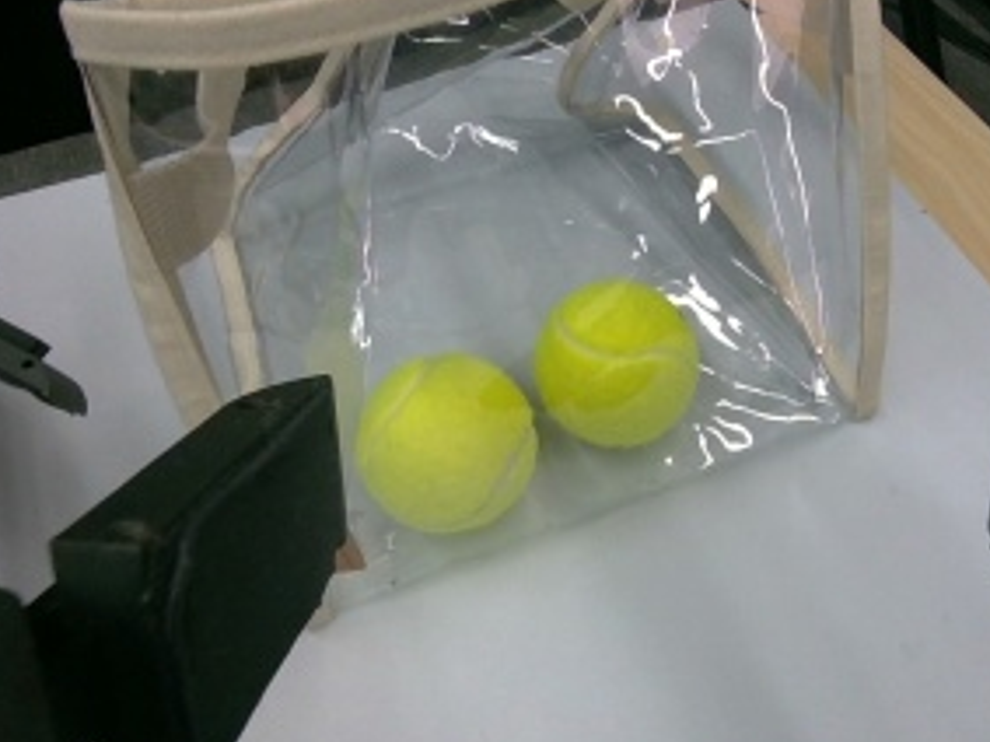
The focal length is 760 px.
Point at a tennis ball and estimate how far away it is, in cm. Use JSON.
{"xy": [449, 439], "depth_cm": 25.8}
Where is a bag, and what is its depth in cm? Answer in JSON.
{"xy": [421, 141], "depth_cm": 41.0}
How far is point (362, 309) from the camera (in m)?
0.360
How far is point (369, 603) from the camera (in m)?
0.289
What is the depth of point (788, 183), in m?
0.404
